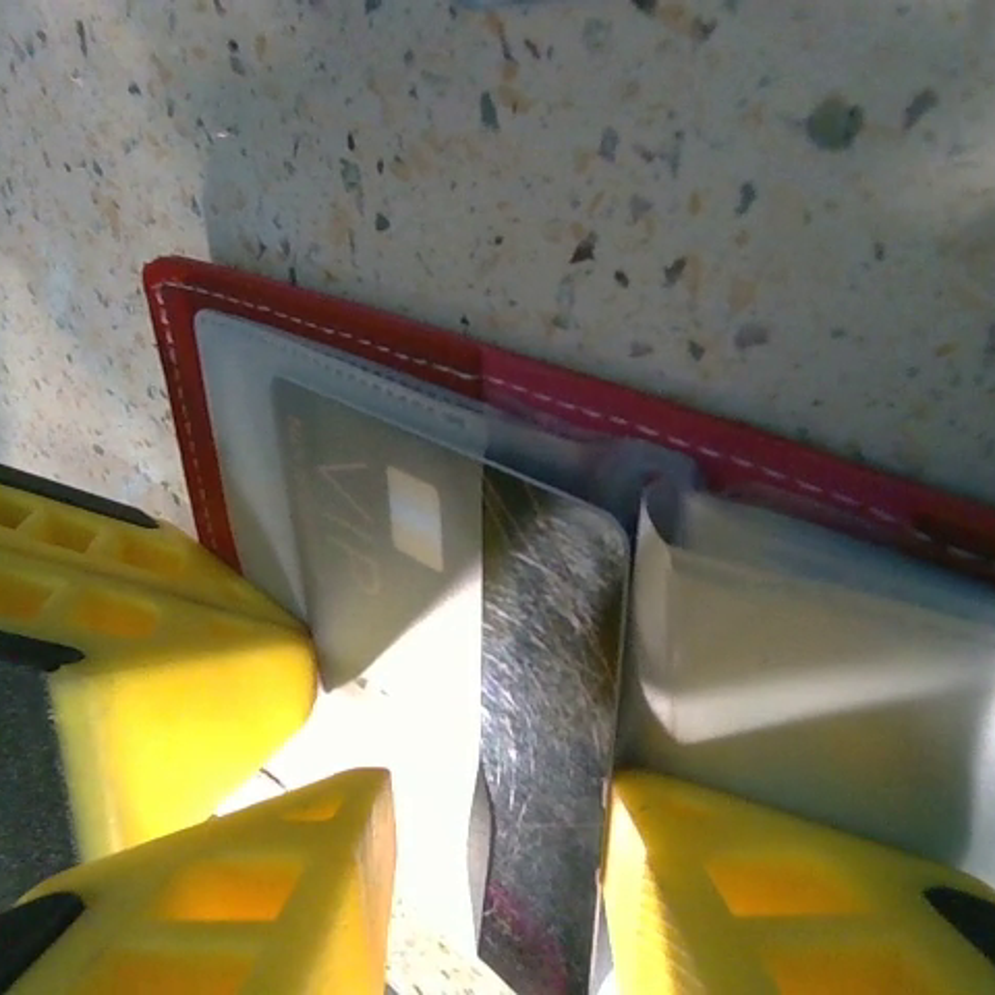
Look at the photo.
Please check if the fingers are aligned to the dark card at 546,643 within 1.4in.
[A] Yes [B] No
A
